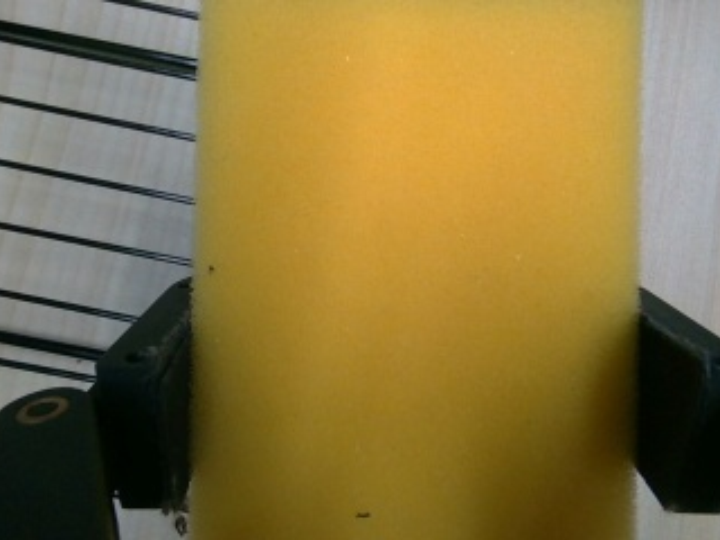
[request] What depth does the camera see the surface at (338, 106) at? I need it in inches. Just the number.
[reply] 2.6
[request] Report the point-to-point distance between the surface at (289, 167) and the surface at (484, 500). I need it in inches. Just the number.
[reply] 2.2
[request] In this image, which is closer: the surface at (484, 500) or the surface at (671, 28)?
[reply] surface at (484, 500)
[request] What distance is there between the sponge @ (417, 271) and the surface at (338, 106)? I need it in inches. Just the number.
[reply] 1.0
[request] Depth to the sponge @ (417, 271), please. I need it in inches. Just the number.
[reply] 2.7
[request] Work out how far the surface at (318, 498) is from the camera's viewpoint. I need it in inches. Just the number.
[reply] 2.8
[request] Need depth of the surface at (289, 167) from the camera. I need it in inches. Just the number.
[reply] 2.6
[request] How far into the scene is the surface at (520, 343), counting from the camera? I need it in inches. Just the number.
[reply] 2.8
